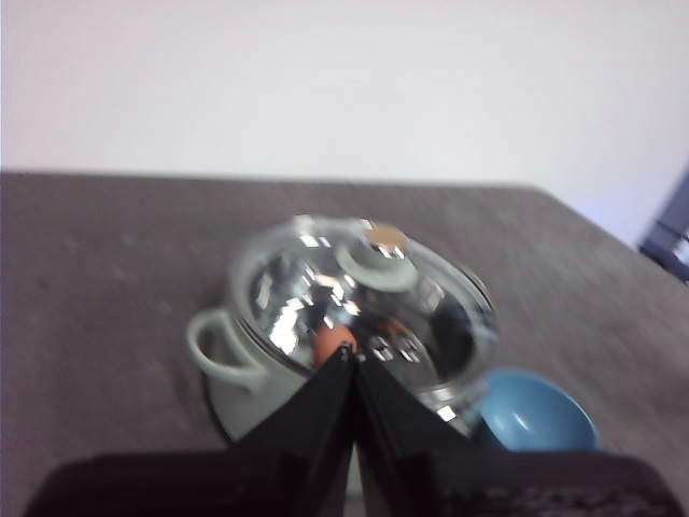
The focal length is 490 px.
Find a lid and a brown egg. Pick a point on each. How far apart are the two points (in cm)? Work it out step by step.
Lid: at (317, 280), depth ≈ 48.9 cm
Brown egg: at (328, 338), depth ≈ 45.6 cm
Difference in the image plane ≈ 5.5 cm
Depth difference = 48.9 - 45.6 = 3.3 cm
Distance = √(difference in the image plane² + depth difference²) = √(5.5² + 3.3²) = 6.4 cm
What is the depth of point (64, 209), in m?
0.659
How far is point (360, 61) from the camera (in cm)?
84.7
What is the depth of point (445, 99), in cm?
96.3
